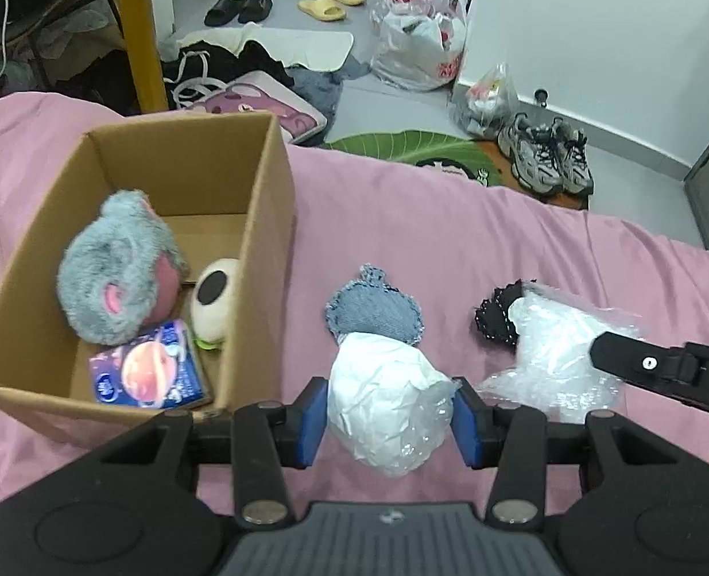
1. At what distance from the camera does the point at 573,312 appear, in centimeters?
18.7 centimeters.
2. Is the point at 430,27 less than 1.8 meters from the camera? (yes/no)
Yes.
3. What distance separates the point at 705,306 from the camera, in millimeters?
295 millimeters.
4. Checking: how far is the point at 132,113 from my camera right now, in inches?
36.9 inches.
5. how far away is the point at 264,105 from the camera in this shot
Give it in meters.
0.978 meters.
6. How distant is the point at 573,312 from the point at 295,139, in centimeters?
91.7 centimeters.
